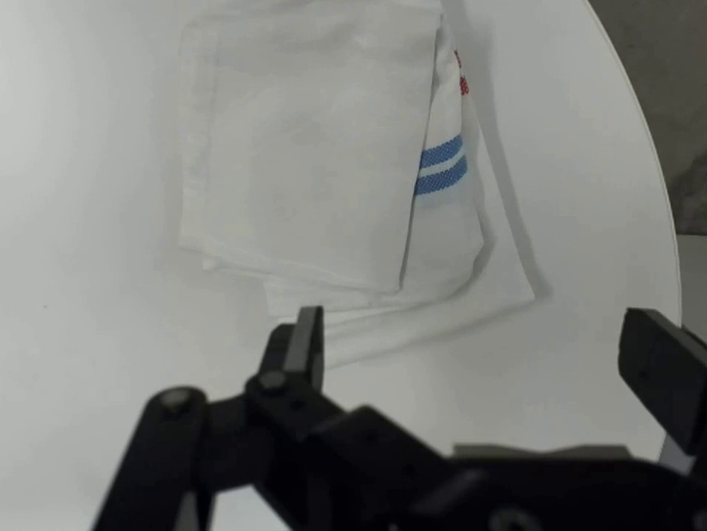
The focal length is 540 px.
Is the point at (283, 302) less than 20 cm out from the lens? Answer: No
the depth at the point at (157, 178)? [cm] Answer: 36.8 cm
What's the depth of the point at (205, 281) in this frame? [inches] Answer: 15.5 in
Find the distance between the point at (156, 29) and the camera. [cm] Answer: 33.2 cm
